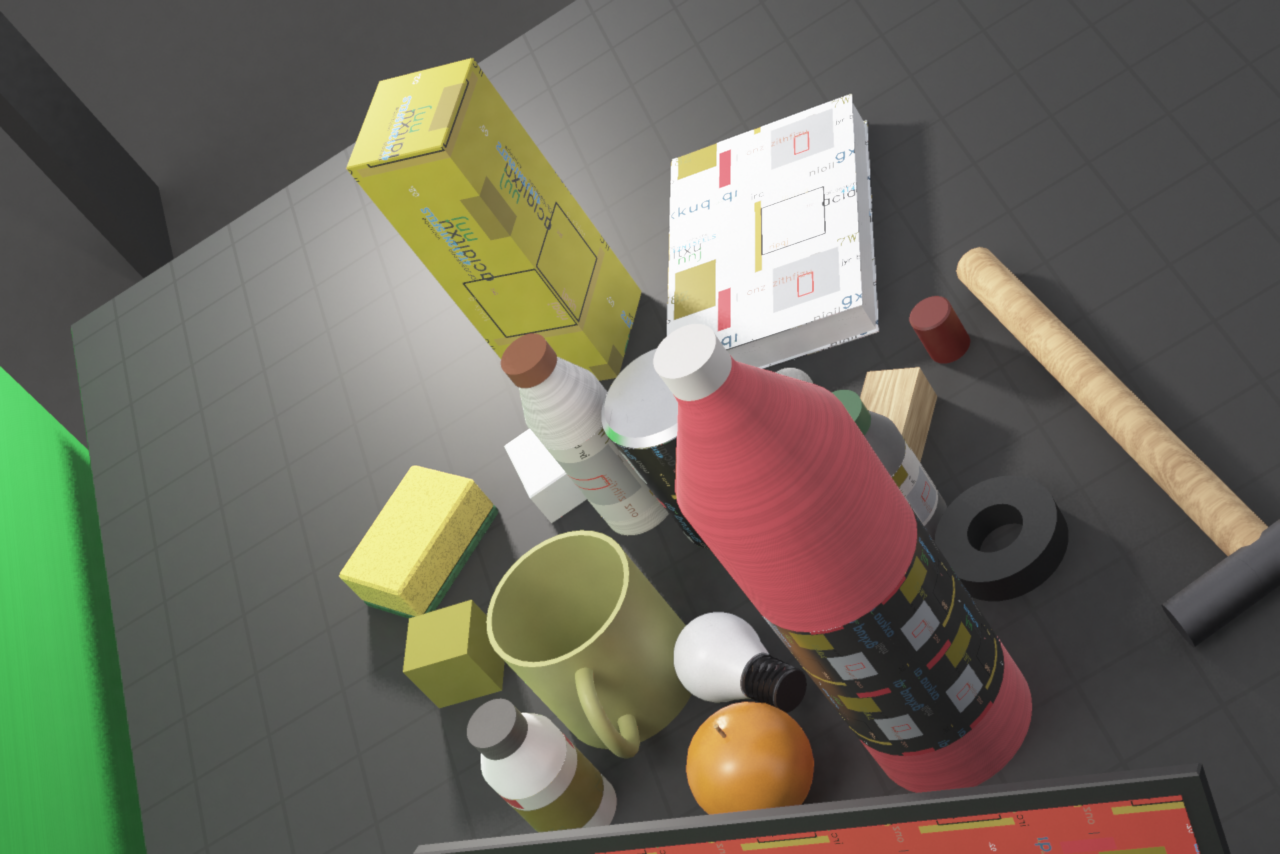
what is distance of the bottle at [539, 769] to the camera
(in m) -> 1.20 m
Let me know the depth of the surface at [724, 193]. (in m) -> 1.50 m
Straight-line distance, the bottle at [539, 769] to the surface at [724, 193] (m)? -> 0.46 m
